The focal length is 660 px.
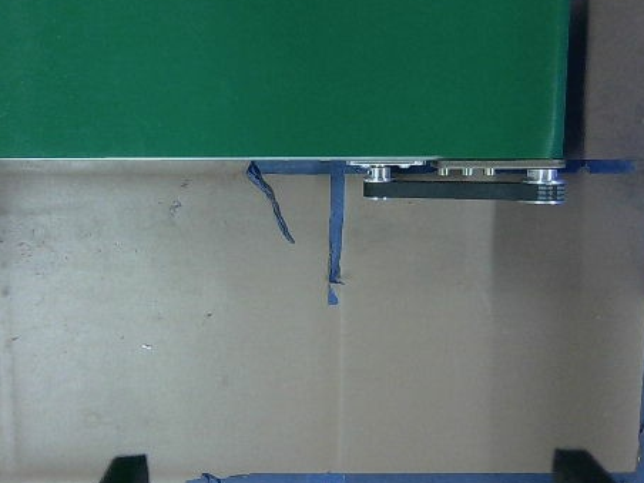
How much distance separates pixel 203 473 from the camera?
510 millimetres

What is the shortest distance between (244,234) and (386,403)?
0.168m

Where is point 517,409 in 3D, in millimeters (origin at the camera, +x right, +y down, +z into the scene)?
(148, 128, 511)

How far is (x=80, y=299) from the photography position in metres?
0.486

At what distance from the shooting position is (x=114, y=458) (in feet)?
1.660

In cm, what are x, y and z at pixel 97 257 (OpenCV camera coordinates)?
(-16.5, 1.2, 48.2)

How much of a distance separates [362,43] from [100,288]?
25.8cm

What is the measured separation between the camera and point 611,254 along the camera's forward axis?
1.627 ft

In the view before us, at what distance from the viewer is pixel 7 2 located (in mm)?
388

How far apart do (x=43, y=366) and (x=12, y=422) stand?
2.02 inches

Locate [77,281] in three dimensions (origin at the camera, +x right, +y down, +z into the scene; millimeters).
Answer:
(-181, 30, 484)

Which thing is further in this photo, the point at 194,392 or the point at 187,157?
the point at 194,392

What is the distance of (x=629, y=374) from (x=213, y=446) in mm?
320

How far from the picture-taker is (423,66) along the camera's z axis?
1.322 ft

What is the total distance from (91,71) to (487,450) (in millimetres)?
393

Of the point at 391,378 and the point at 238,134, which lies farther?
the point at 391,378

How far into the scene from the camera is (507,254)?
0.493 meters

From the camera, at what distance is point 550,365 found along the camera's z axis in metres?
0.507

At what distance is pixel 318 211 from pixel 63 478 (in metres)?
0.284

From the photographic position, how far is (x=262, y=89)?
1.315ft
